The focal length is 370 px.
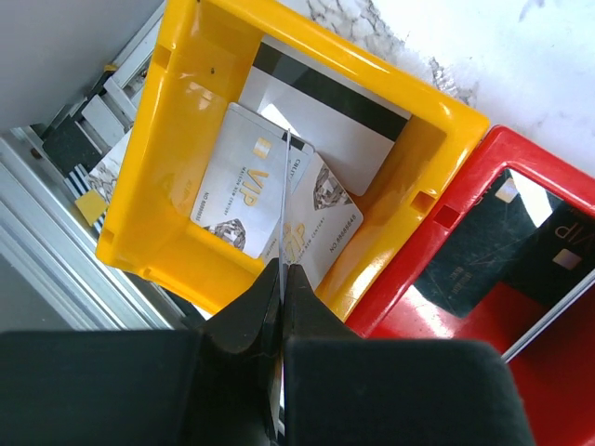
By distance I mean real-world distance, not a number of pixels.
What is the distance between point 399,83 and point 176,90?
91 mm

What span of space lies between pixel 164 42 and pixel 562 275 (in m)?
0.21

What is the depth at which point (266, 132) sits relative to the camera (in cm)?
20.2

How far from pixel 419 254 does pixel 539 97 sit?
0.11 m

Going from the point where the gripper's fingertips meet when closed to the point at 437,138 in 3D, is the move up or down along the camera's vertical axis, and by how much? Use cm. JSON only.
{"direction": "up", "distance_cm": 5.0}

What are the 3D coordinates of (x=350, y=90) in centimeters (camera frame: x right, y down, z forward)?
(2.5, -6.9, 18.4)

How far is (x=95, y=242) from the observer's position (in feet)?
0.94

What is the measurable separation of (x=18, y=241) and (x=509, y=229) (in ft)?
1.19

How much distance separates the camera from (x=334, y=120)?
7.52 inches

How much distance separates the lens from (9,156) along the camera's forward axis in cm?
27.4

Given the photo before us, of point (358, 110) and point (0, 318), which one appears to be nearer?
point (358, 110)

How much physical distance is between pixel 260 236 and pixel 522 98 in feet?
0.53

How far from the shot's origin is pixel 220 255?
9.60 inches

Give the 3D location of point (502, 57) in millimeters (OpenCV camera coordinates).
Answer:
(100, -84, 177)

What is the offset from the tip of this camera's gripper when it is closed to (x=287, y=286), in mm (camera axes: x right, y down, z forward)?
(3, 0, -36)

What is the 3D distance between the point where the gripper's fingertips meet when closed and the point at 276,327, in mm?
64

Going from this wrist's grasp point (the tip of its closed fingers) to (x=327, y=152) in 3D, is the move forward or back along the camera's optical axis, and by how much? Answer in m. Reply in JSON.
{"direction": "forward", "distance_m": 0.048}

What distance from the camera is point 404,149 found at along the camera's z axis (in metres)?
0.18

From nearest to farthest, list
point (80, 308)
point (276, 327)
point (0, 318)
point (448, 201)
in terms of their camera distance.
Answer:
point (276, 327) < point (448, 201) < point (80, 308) < point (0, 318)

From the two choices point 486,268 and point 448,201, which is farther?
point 486,268

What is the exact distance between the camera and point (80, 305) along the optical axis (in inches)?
12.25

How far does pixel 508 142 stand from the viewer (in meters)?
0.11

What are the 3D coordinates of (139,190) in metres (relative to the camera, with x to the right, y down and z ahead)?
(-0.075, -0.018, 0.170)

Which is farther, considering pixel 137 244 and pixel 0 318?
pixel 0 318

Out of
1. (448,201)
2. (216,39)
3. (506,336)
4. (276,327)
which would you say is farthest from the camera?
(506,336)

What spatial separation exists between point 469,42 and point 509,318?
5.85 inches

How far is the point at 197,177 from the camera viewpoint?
0.714 ft
